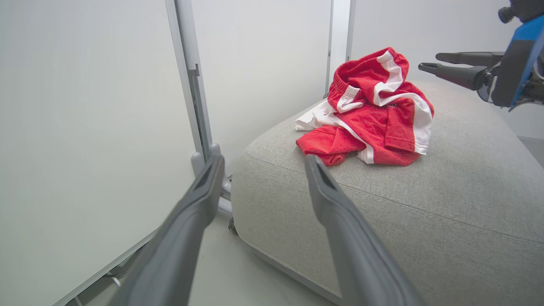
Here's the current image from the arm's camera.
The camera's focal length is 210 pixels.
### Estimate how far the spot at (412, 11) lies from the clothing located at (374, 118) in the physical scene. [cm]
95.1 cm

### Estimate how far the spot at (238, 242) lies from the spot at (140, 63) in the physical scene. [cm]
55.4 cm

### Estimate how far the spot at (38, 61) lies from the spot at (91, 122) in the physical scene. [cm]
13.4 cm

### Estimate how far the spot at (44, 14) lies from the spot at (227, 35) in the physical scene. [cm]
44.2 cm

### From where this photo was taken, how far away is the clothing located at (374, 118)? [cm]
34.5 cm

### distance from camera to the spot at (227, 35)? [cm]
66.0 cm

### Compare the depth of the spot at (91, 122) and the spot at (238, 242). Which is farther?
the spot at (238, 242)

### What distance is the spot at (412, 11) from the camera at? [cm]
91.8 cm

